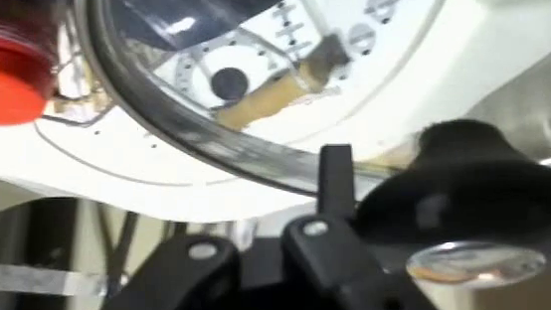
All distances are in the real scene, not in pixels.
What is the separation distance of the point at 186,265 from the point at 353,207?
3.4 centimetres

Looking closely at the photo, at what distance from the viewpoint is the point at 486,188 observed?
0.473ft

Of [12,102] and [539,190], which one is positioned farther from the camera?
[12,102]

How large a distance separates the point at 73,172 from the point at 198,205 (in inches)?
3.71

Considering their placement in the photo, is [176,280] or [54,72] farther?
[54,72]

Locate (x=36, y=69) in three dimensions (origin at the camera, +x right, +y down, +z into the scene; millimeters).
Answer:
(-127, -47, 402)

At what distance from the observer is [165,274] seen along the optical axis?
11.3cm

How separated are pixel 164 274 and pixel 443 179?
62 mm

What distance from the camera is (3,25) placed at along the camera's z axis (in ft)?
1.288

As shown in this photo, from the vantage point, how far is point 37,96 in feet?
1.322

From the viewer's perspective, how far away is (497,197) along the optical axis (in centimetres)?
14.4

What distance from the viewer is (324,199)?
0.460ft

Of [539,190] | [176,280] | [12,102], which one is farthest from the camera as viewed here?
[12,102]

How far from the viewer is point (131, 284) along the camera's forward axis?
112 mm

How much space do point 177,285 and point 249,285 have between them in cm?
1.3

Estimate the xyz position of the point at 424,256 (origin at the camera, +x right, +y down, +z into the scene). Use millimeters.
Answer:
(31, 21, 153)

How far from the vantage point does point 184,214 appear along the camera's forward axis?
554 mm

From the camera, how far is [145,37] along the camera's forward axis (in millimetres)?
186

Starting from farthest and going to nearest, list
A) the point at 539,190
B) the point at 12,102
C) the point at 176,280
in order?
the point at 12,102 > the point at 539,190 > the point at 176,280

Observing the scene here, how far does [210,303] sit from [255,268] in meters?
0.015

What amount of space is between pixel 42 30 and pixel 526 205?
1.077 feet

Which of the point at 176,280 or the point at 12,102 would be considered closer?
the point at 176,280

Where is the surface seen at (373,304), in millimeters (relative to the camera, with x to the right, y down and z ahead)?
(13, 20, 97)
